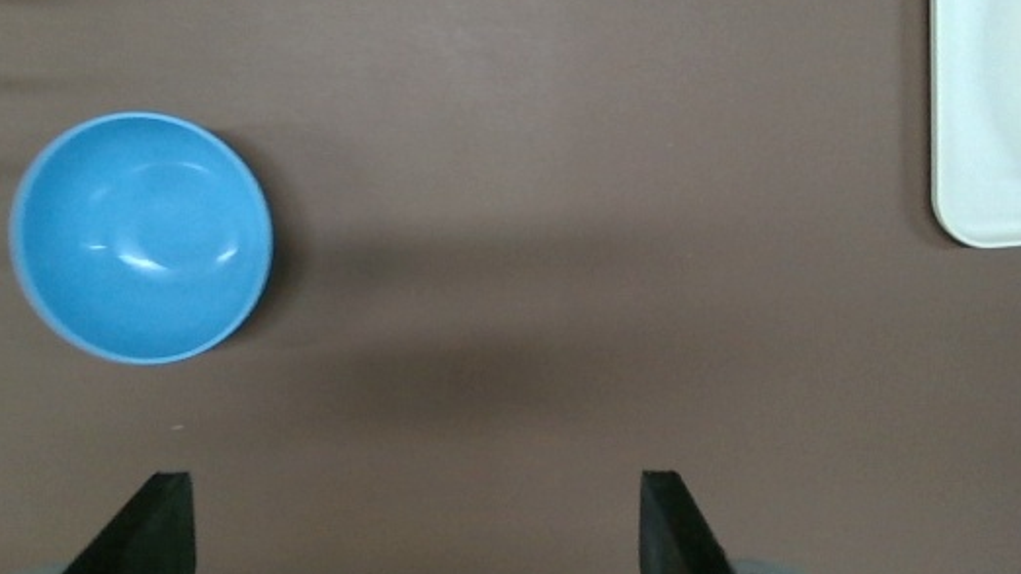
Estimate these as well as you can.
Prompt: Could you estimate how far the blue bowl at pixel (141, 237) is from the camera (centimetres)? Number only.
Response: 43.6

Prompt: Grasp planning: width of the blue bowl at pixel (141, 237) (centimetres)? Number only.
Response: 13.7

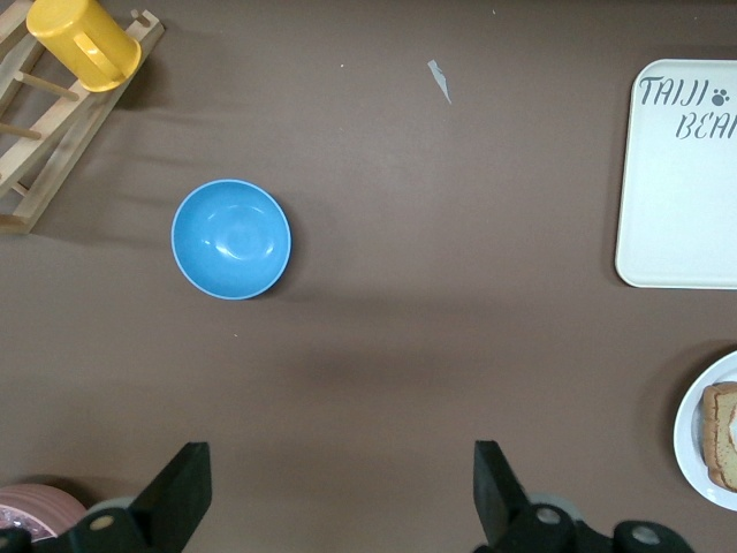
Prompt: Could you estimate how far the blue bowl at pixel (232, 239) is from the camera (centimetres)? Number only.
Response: 53.7

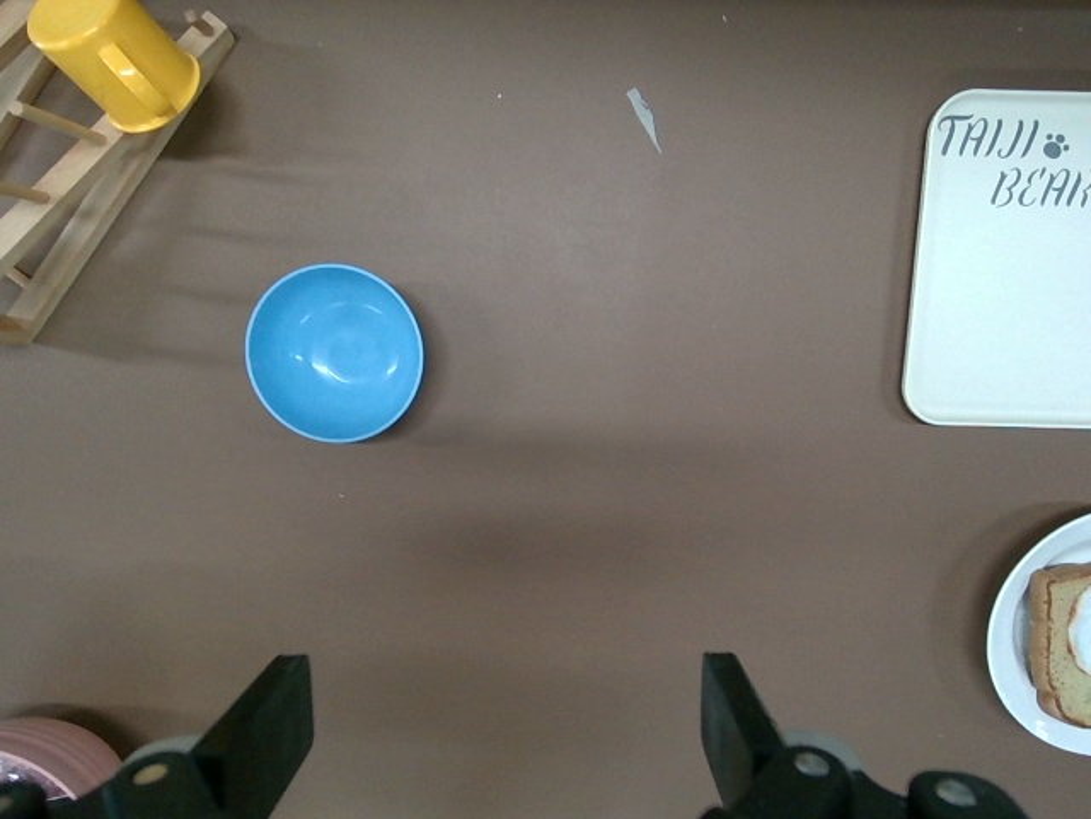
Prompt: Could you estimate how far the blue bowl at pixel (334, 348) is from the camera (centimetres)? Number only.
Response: 53.5

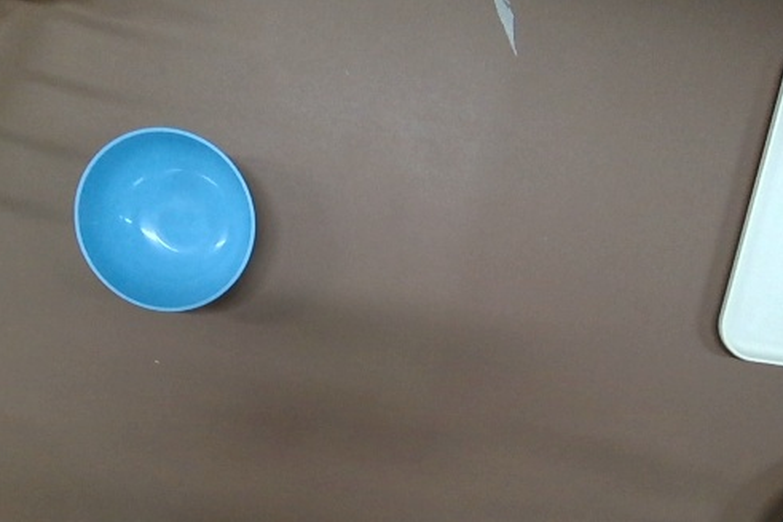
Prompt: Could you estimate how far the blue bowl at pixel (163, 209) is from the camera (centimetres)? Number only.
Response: 49.4

